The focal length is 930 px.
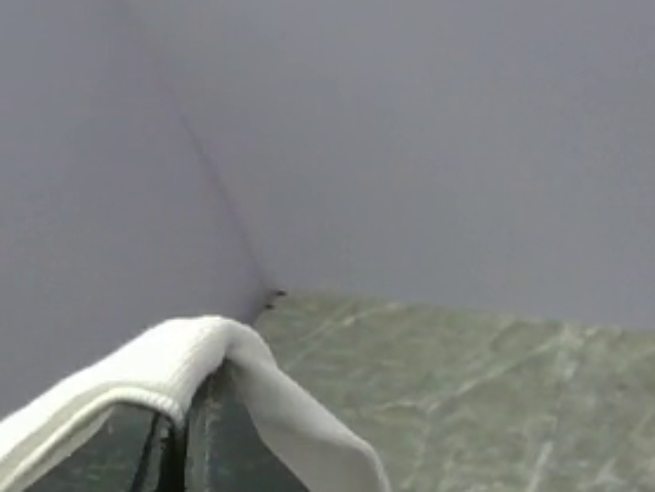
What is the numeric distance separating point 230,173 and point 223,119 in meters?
0.092

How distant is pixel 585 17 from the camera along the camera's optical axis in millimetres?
813

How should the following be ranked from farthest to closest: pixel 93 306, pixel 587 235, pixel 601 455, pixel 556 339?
pixel 93 306
pixel 556 339
pixel 587 235
pixel 601 455

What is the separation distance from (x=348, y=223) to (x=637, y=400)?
400mm

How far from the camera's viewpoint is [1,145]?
39.62 inches

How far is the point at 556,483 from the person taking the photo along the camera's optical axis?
87.3 cm

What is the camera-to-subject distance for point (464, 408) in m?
0.994

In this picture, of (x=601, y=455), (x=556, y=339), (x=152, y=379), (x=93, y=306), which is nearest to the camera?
(x=152, y=379)

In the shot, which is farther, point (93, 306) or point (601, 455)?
point (93, 306)

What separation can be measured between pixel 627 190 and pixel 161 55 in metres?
0.574

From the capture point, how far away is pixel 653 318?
0.985 meters

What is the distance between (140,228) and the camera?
3.820 feet

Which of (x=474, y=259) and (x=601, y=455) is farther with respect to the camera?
(x=474, y=259)

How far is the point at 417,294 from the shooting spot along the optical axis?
1.171 metres

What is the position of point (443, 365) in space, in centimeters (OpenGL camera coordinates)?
(12.7, -13.4, -106.1)

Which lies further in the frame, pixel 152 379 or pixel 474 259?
pixel 474 259

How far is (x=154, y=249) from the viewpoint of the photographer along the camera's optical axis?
3.882 ft

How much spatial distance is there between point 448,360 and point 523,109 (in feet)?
1.002

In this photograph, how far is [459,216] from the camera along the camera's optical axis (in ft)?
3.431

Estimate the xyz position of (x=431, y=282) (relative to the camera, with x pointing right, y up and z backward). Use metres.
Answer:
(0.122, -0.045, -1.140)

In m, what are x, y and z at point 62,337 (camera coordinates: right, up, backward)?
(-0.316, -0.109, -1.077)

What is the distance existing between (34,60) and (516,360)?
0.633m

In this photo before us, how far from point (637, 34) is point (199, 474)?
0.779 meters
